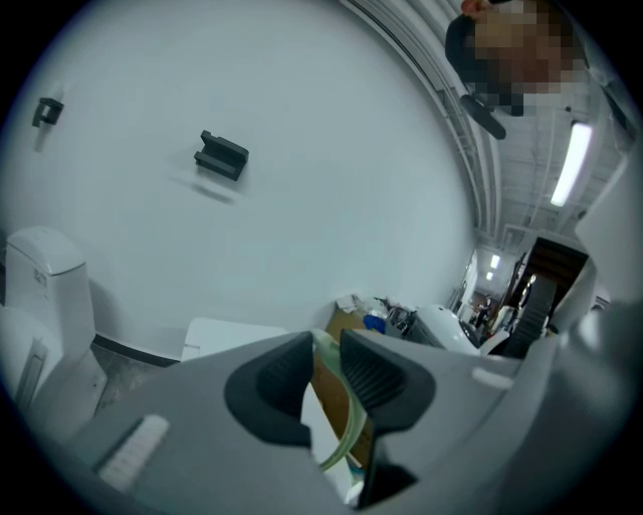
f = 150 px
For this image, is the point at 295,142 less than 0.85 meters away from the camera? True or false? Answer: true
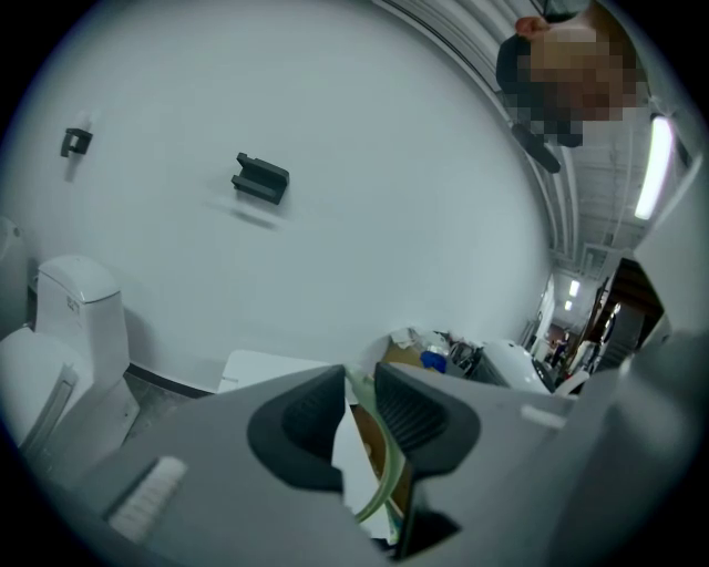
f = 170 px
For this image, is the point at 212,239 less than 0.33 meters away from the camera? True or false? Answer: false
